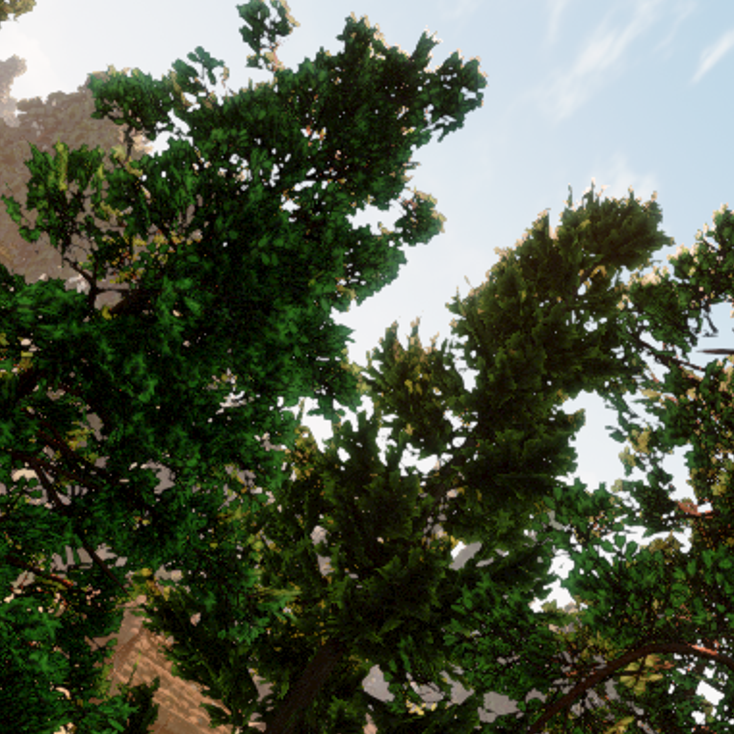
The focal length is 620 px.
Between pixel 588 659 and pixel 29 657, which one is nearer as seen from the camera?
pixel 29 657

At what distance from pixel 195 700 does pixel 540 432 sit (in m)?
56.3

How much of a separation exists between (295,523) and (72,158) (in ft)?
34.7

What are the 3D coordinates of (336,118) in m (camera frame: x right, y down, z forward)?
(-0.46, -4.04, 10.12)

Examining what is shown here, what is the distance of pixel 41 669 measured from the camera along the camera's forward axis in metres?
6.15

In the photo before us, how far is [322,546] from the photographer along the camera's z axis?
49.1ft

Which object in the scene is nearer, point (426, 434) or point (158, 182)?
point (158, 182)

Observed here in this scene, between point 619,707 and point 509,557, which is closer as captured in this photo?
point 509,557

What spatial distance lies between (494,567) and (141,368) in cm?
1176

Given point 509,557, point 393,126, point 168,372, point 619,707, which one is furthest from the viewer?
point 619,707

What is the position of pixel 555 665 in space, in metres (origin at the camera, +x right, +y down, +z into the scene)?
(3.96, 6.20, 12.46)

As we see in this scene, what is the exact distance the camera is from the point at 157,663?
59398 millimetres

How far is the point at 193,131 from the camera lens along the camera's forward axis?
9635 millimetres

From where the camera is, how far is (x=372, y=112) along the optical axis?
32.4ft

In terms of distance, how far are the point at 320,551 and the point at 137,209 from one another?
9.51 metres

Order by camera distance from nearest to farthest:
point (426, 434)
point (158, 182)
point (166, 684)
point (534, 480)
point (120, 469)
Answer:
point (158, 182)
point (120, 469)
point (534, 480)
point (426, 434)
point (166, 684)

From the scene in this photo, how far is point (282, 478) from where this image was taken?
7752 millimetres

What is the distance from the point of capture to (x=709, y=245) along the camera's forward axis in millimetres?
11988

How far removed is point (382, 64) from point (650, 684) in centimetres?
1808

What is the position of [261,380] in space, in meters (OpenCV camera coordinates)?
(-1.26, 0.16, 7.72)

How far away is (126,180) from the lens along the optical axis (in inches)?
330

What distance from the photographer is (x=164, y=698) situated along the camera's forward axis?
2277 inches

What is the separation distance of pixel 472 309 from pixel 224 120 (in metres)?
9.78
